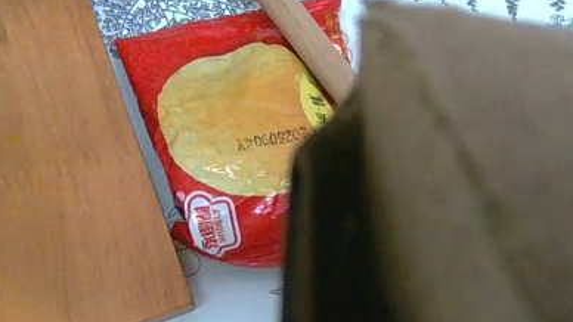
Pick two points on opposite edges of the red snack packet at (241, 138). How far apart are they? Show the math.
Physical span ~ 5.7 cm
Edges: (163, 162), (332, 112)
Span in pixels = sqrt((332 - 163)**2 + (162 - 112)**2) = 176 px
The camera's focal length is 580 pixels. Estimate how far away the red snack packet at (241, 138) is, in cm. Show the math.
Depth = focal length * physical span / span in pixels = 580 * 5.7 / 176 = 18.8 cm
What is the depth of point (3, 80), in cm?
18.0
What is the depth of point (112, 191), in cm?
17.6
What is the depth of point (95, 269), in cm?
16.9
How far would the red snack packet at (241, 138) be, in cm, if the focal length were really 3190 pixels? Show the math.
Depth = focal length * physical span / span in pixels = 3190 * 5.7 / 176 = 103.3 cm
